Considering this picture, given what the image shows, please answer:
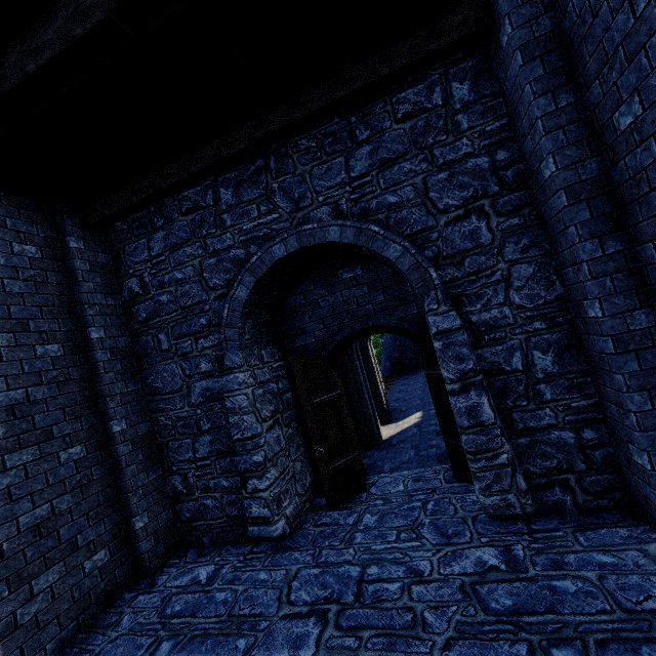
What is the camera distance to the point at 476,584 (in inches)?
129

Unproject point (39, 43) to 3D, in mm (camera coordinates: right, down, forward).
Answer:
(-2440, -2405, 2773)

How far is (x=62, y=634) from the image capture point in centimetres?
397

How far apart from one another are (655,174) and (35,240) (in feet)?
24.0

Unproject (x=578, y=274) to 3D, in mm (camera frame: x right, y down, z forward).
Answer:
(2558, -549, 3348)

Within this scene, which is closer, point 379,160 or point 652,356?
point 652,356

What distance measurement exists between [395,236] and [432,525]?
12.7 feet

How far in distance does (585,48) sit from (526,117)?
661 millimetres

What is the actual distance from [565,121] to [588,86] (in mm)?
286

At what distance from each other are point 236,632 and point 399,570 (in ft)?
6.12

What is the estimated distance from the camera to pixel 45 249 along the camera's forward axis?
501cm

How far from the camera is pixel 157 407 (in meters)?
5.64

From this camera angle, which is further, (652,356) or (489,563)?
(489,563)

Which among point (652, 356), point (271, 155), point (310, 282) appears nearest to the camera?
point (652, 356)

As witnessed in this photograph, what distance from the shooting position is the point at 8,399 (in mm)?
4109

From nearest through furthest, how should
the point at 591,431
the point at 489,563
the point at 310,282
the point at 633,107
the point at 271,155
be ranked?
the point at 633,107, the point at 489,563, the point at 591,431, the point at 271,155, the point at 310,282

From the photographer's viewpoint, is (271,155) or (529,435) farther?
(271,155)

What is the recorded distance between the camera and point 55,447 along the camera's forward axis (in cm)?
444

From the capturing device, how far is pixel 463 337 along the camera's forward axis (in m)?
3.97

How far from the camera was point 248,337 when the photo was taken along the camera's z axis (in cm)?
532

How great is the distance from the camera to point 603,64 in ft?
8.99

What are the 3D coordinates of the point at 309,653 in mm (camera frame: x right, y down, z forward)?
(-174, 2992, 3016)

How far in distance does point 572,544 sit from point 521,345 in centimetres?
213
